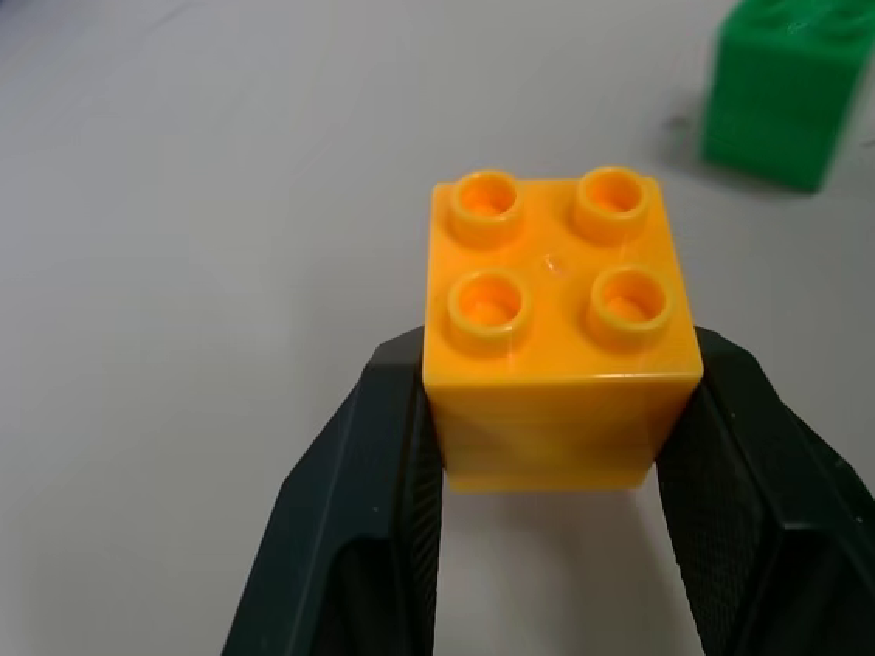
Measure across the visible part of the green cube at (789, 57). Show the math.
Physical span ~ 3.1 cm
Opposite edges: (722, 26), (858, 90)
Apparent span = sqrt((858 - 722)**2 + (90 - 26)**2) = 150 px
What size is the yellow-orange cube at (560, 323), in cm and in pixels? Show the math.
Physical span ~ 4.6 cm
Opposite edges: (555, 180), (566, 487)
Apparent span = sqrt((566 - 555)**2 + (487 - 180)**2) = 307 px
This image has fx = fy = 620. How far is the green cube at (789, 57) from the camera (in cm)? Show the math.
Distance from the camera = focal length * physical span / apparent span = 620 * 3.1 / 150 = 12.8 cm
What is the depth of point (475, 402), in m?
0.075
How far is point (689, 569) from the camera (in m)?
0.080
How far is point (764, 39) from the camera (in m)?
0.128
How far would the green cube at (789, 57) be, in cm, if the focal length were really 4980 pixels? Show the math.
Distance from the camera = focal length * physical span / apparent span = 4980 * 3.1 / 150 = 102.9 cm
